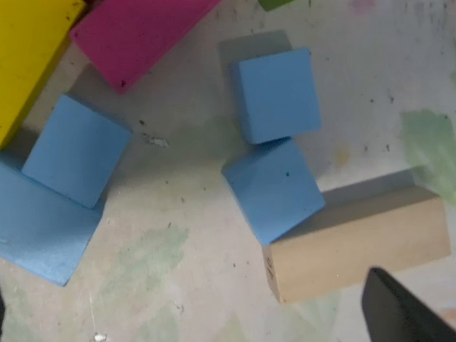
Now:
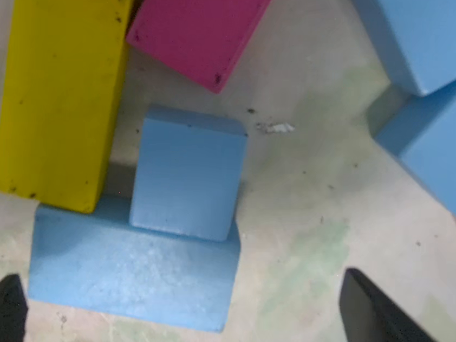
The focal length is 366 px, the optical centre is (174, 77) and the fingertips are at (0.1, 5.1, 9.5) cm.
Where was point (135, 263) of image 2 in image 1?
[14, 205]
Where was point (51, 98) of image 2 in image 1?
out of view
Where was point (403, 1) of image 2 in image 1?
[254, 75]
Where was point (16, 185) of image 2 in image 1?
out of view
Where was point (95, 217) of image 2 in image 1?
out of view
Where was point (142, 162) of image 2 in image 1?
[46, 131]
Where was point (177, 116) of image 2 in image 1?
[87, 103]
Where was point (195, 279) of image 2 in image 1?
[58, 233]
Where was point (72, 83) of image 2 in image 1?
[17, 49]
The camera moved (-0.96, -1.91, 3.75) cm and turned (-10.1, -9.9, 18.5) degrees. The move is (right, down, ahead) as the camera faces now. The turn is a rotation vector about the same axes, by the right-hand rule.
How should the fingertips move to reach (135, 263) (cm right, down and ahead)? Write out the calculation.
Same point in image 1: (14, 205)
Lens distortion: small
Without the rotation = (14, 205) rotated by (10.1, 9.9, -18.5) degrees = (123, 162)
Disparity in y = 162 - 263 = -101 px
Pixels from centre = 162 - 77 = 85 px
Depth = (focal length · move down - pixels from centre · move ahead) / disparity = (366 · (-1.91) - 85 · 3.75) / (-101) = (-699.06 - 318.75) / (-101) = -1017.81 / (-101) = 10.1 cm
Right of the camera ≈ -1.1 cm
Down from the camera ≈ 4.8 cm
From the fingertips = (right, down, depth) - fingertips = (-1.1, 4.8, 10.1) - (0.1, 5.1, 9.5) = (-1.2, -0.3, 0.6) cm
Is that point where the fingertips would close? maybe
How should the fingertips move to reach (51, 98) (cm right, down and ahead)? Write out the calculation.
Same point in image 1: out of view, so can't triangulate
Depth by eye ≈ 9.8 cm
Right of the camera = (x - centre x) · depth / focal length = (51 - 174) · 9.8 / 366 = -3.3 cm
Down from the camera = (y - centre y) · depth / focal length = (98 - 77) · 9.8 / 366 = 0.6 cm
From the fingertips = (right, down, depth) - fingertips = (-3.3, 0.6, 9.8) - (0.1, 5.1, 9.5) = (-3.4, -4.5, 0.3) cm
Is that point where the fingertips would close? no
